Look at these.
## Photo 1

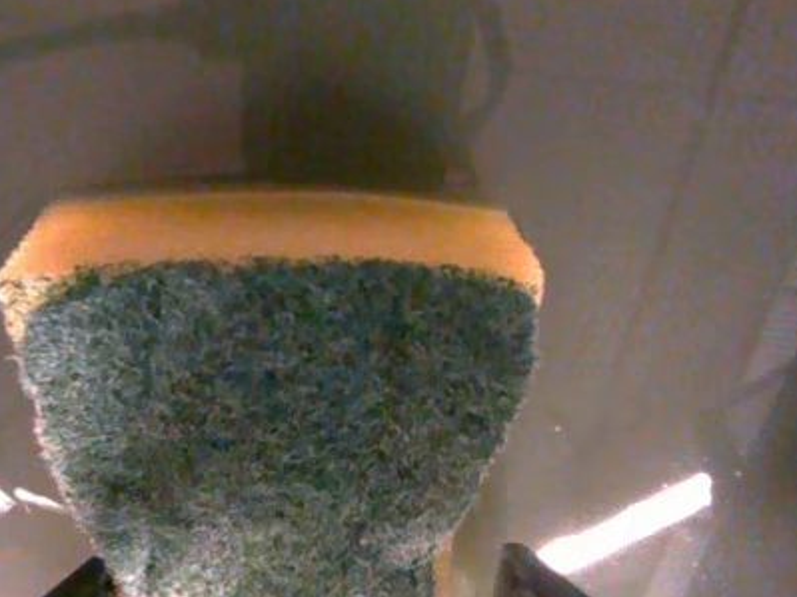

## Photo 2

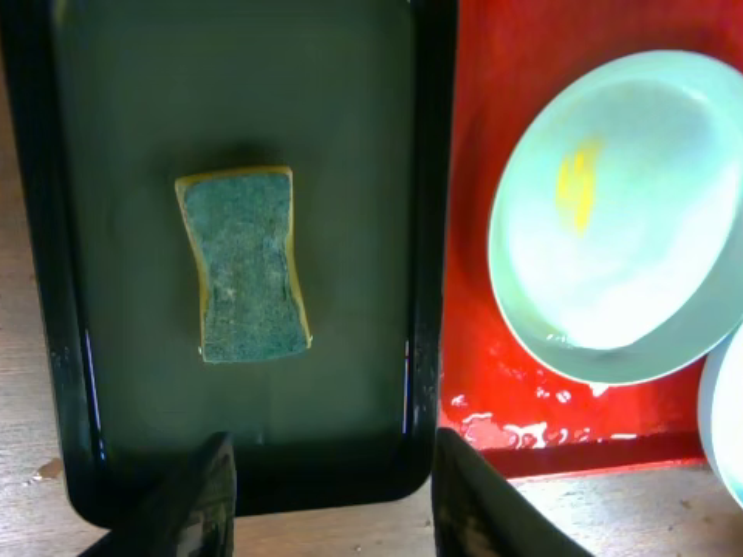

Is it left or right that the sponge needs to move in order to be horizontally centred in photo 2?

right

